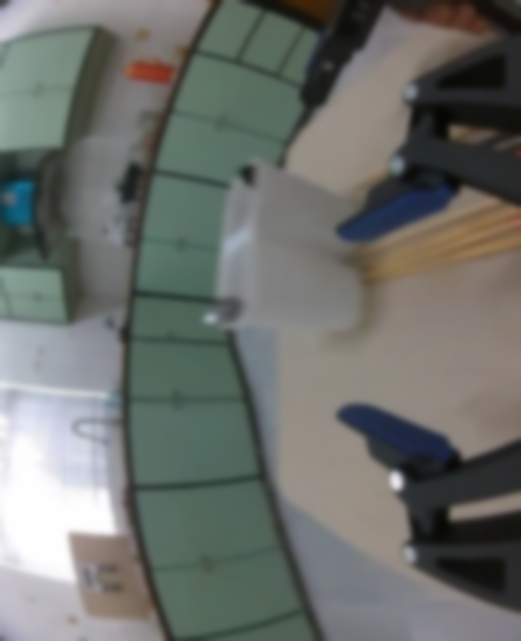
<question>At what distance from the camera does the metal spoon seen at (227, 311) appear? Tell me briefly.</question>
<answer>It's 24.3 cm away.</answer>
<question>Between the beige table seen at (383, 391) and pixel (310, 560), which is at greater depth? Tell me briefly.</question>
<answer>Pixel (310, 560).</answer>
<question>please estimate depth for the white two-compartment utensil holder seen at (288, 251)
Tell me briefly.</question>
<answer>The camera is 21.9 cm from the white two-compartment utensil holder seen at (288, 251).</answer>
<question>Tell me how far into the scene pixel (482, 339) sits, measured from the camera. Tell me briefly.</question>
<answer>The camera is 14.3 cm from pixel (482, 339).</answer>
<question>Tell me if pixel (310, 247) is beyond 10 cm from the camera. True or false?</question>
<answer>true</answer>
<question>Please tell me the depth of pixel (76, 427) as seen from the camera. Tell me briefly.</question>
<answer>Roughly 149.5 cm.</answer>
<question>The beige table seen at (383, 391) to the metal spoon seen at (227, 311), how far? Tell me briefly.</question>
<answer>It's about 15.5 cm.</answer>
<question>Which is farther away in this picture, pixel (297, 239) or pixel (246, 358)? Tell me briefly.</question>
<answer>Pixel (246, 358), I'd say.</answer>
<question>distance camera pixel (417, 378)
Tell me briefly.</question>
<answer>It's about 19.2 cm away.</answer>
